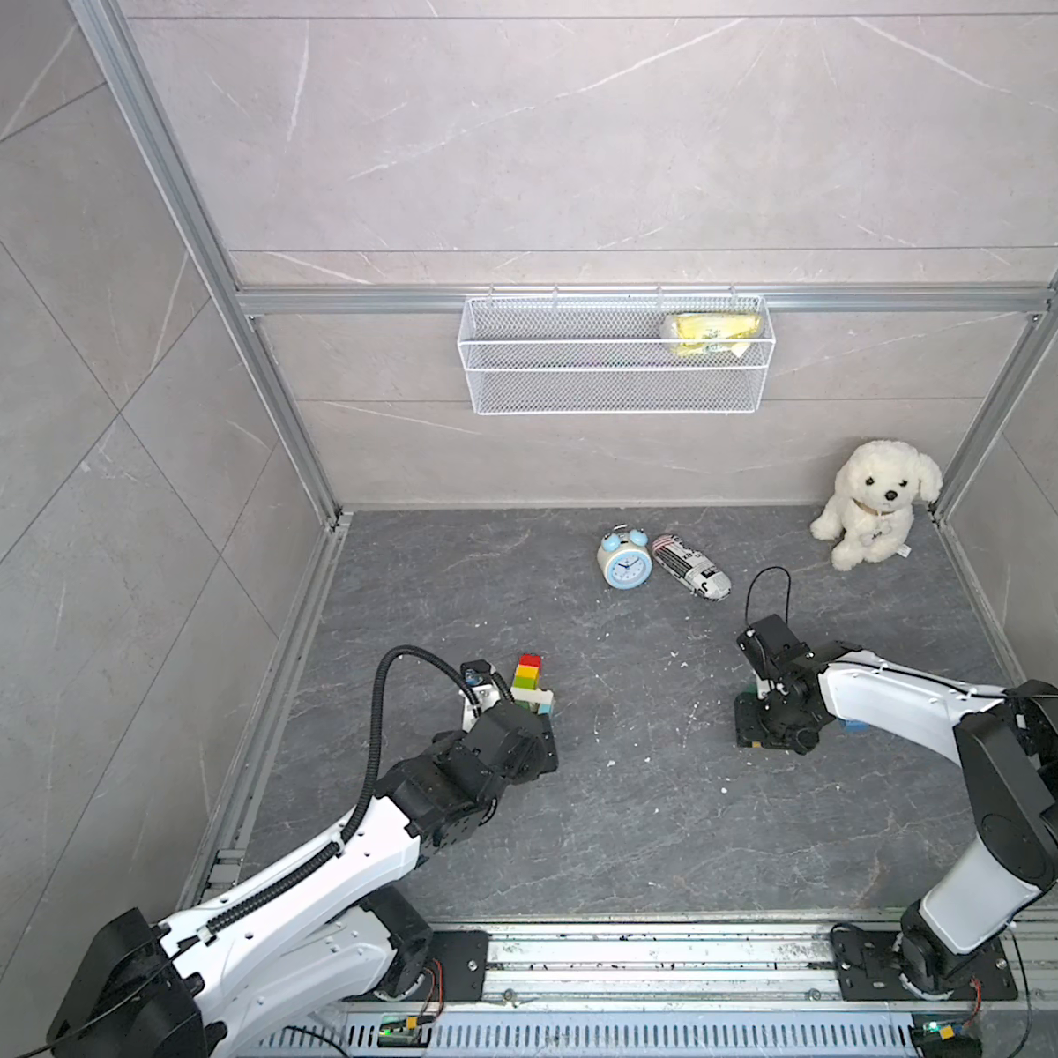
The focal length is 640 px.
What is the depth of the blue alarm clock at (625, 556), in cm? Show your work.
True size ≈ 11.7 cm
Edge pixels: (625, 522), (625, 590)
Size in pixels = 590 - 522 = 68 px
Depth = focal length · true size / size in pixels = 640 · 11.7 / 68 = 110.1 cm
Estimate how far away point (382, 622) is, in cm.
107.3
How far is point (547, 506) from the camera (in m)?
1.237
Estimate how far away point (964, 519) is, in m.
1.250
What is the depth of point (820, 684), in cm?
66.5
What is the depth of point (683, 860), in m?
0.831
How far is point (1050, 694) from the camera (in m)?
0.502
